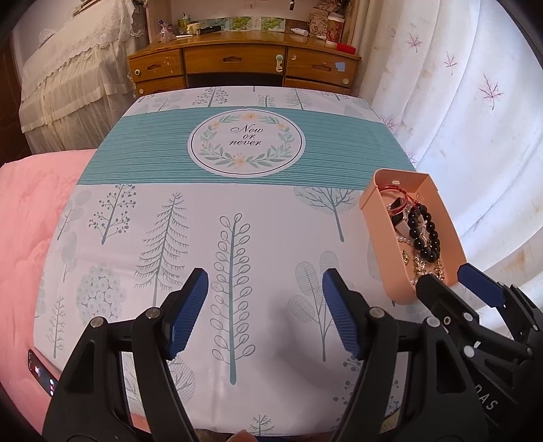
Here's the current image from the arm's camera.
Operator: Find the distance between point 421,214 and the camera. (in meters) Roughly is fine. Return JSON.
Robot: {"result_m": 0.25}
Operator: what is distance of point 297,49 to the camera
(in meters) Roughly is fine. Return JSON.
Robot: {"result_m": 0.72}
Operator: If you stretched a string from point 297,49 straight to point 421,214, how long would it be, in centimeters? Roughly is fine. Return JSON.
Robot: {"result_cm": 88}
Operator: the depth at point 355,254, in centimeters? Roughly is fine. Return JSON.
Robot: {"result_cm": 23}
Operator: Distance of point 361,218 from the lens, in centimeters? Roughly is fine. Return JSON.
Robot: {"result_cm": 26}
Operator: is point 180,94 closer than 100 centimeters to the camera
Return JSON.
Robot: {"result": true}
